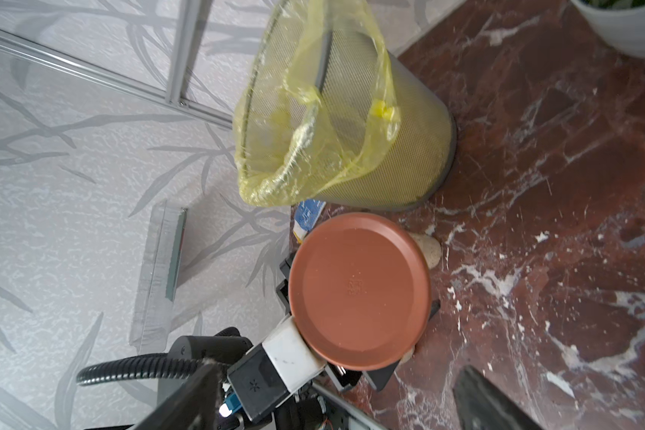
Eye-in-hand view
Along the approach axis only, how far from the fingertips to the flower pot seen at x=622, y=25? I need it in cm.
I'd say 20.4 centimeters.
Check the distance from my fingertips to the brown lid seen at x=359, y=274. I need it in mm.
Roughly 56 millimeters.
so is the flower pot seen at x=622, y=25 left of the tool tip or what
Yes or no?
No
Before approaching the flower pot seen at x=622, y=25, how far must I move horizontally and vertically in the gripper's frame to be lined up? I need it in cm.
Shift 24.1 centimeters right and 13.5 centimeters up.
